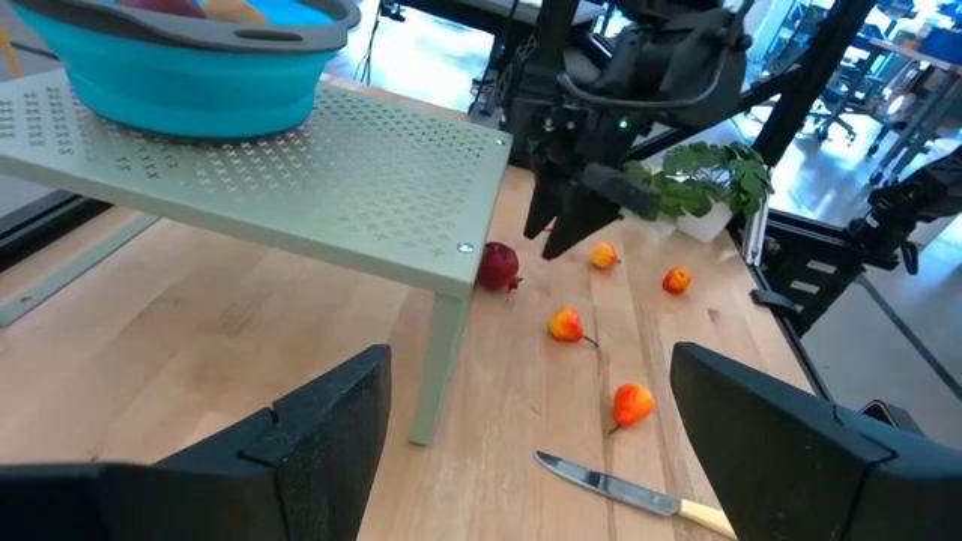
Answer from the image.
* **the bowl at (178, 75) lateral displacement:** Left 17 centimetres.
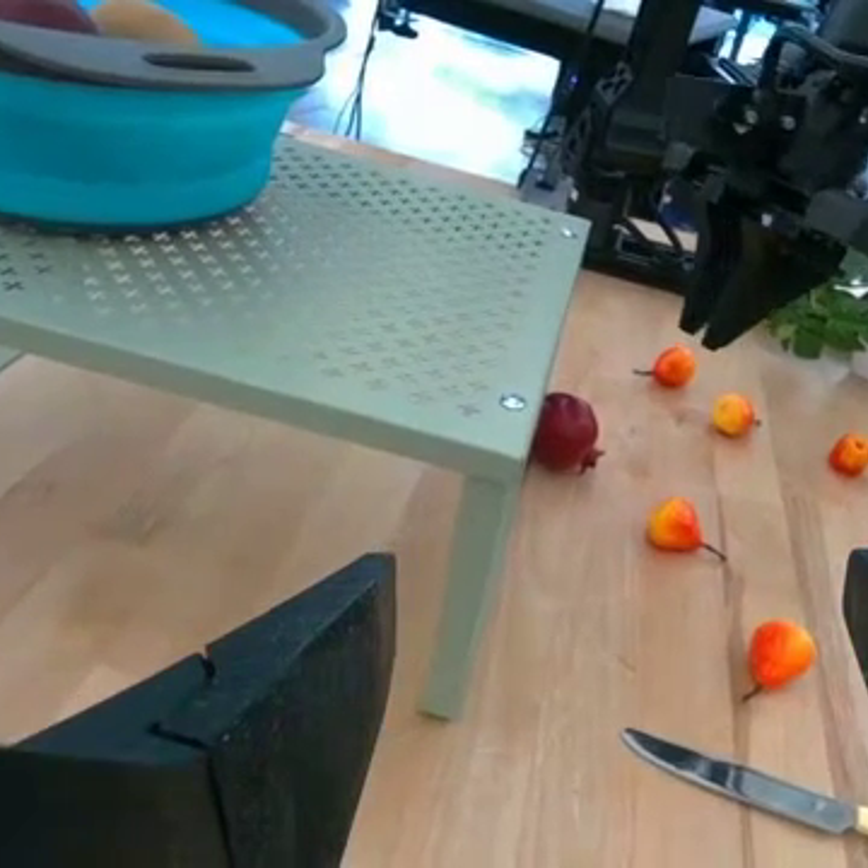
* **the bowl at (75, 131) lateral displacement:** Left 16 centimetres.
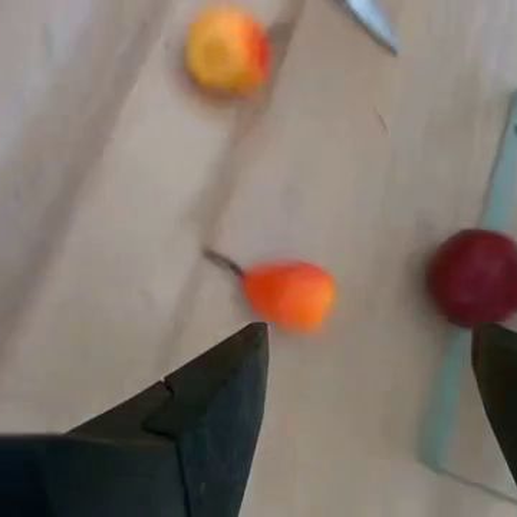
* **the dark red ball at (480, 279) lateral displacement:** Right 6 centimetres.
